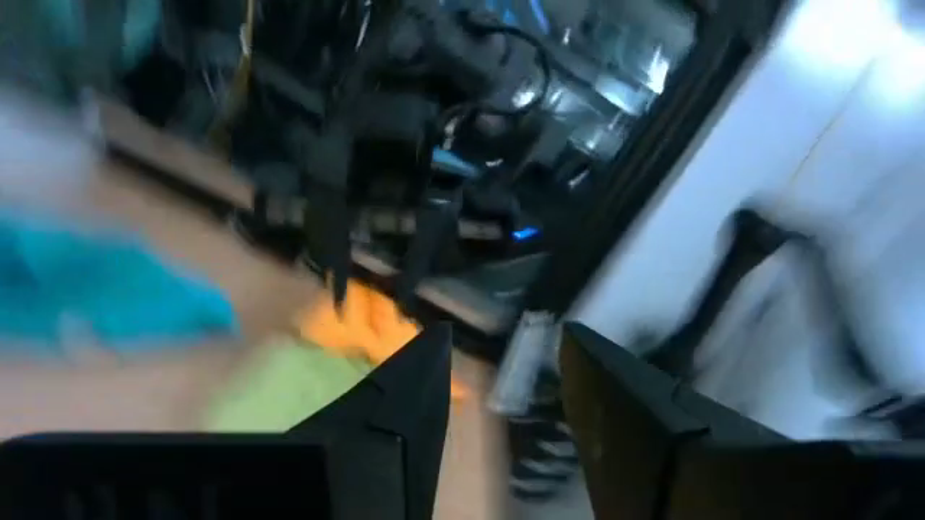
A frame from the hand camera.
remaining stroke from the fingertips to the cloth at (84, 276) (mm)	272
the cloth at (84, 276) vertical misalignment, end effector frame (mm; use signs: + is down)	90
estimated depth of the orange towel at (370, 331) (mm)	524
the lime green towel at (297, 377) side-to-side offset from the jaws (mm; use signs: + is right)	-164
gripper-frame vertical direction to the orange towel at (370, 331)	down
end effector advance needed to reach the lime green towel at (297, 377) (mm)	262
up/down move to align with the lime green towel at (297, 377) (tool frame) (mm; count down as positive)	184
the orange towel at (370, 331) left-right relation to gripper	left
